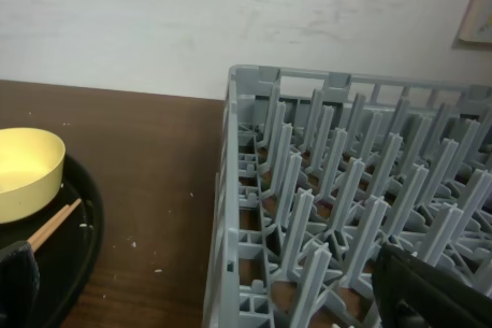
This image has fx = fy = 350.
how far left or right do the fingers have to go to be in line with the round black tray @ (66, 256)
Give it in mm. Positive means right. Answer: -117
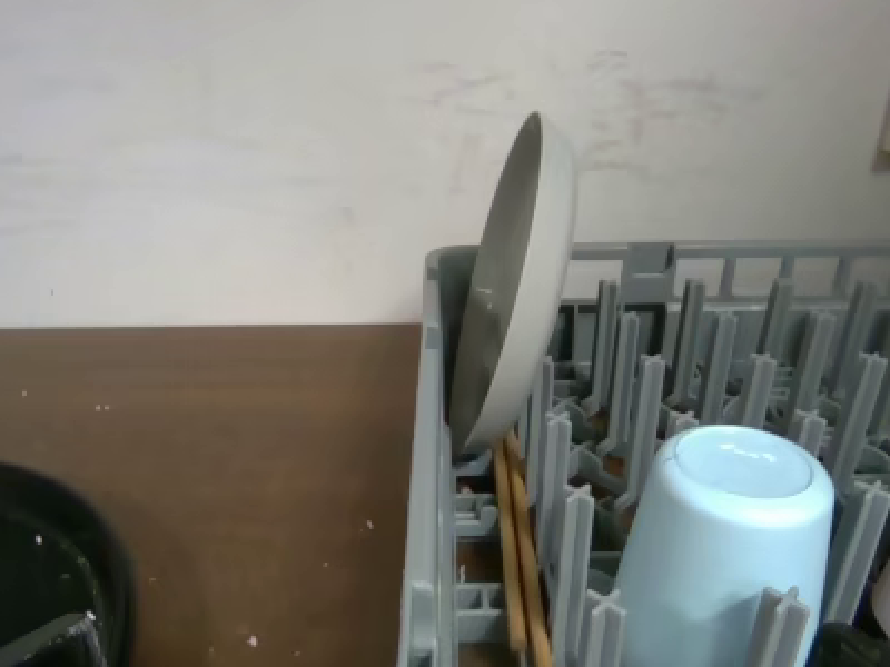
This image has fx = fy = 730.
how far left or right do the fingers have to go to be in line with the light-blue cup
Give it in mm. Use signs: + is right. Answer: +88
